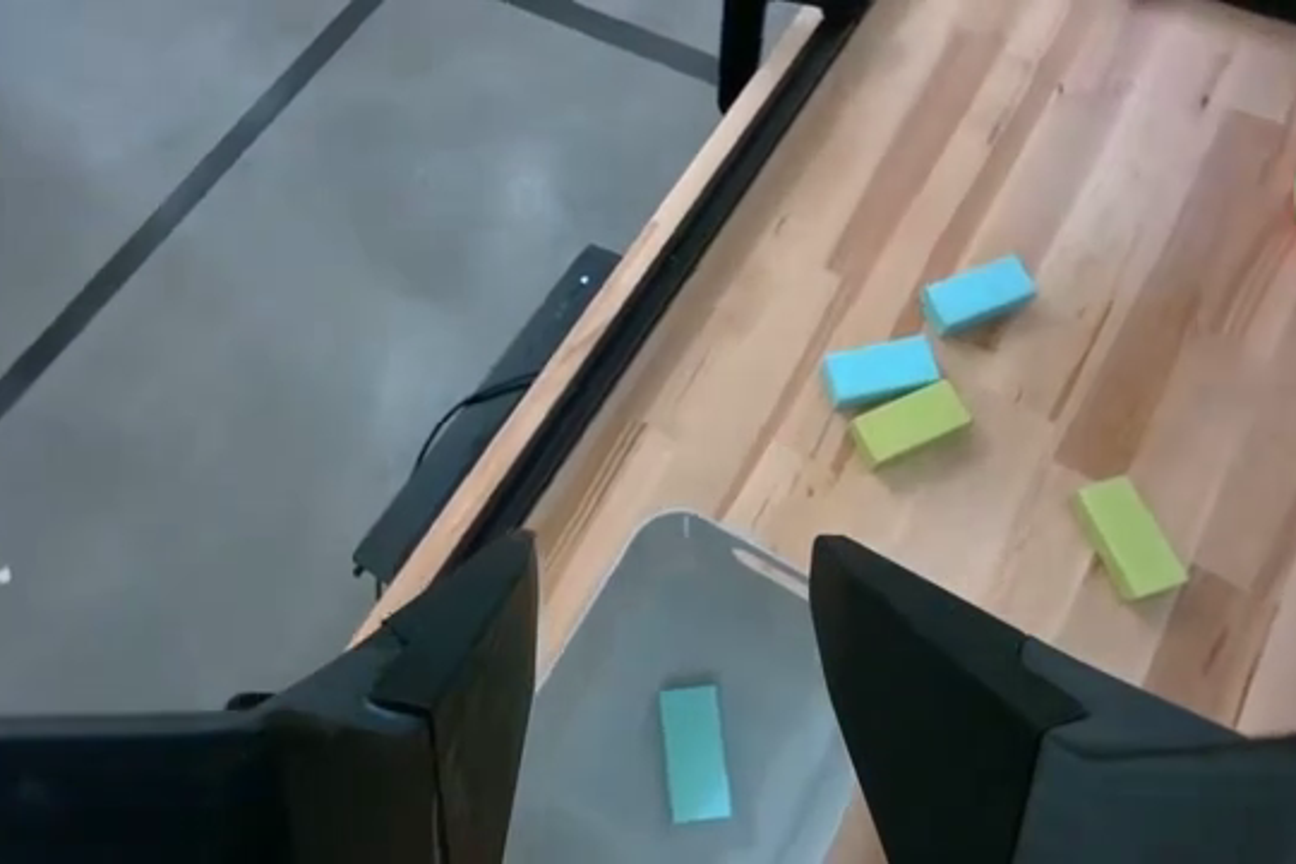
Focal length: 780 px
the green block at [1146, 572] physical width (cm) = 3.4
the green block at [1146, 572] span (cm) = 6.1
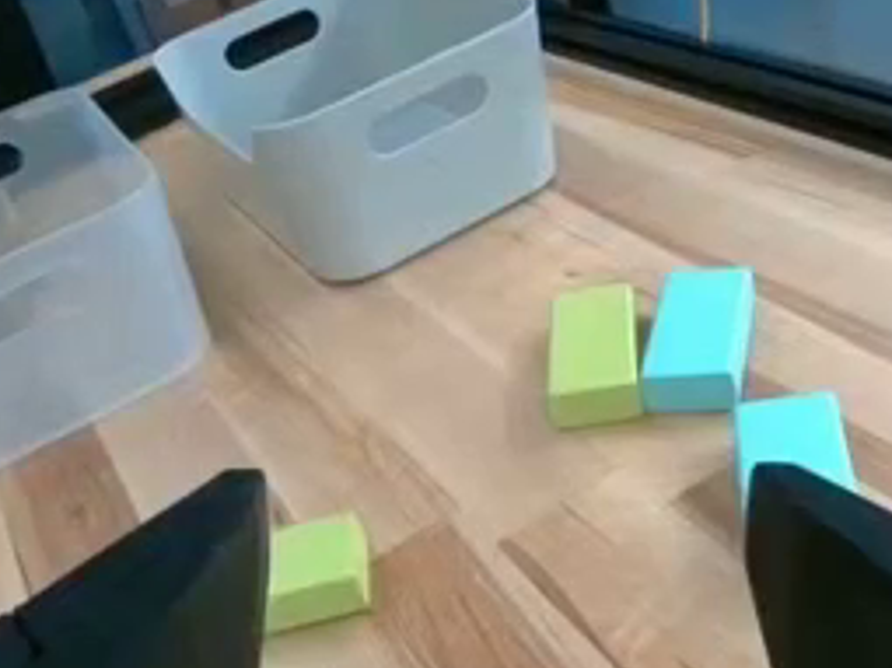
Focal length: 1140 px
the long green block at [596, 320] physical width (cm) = 2.9
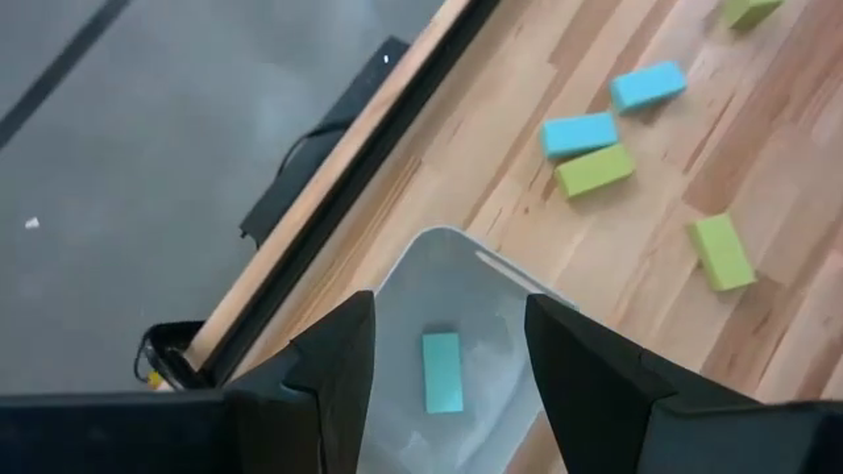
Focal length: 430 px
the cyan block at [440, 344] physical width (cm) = 2.8
